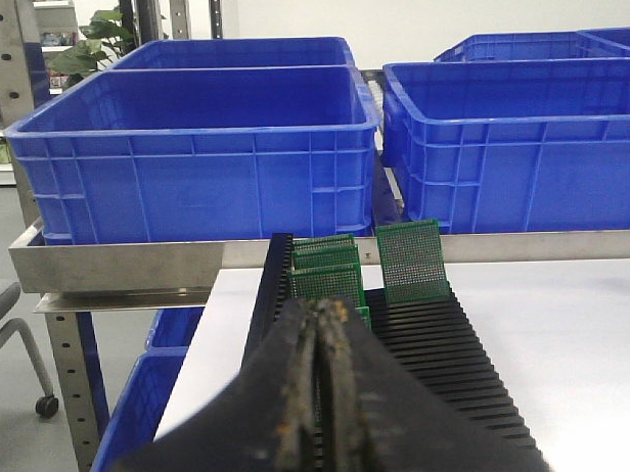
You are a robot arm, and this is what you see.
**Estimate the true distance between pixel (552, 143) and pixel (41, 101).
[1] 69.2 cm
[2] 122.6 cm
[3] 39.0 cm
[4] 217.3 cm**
1

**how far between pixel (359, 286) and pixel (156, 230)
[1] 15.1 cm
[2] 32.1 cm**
2

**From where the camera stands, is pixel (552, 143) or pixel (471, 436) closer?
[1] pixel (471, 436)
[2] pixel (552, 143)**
1

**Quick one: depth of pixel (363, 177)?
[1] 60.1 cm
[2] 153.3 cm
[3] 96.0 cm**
1

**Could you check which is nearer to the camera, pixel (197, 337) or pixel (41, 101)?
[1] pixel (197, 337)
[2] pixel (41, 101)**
1

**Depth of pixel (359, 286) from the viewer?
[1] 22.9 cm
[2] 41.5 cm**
2

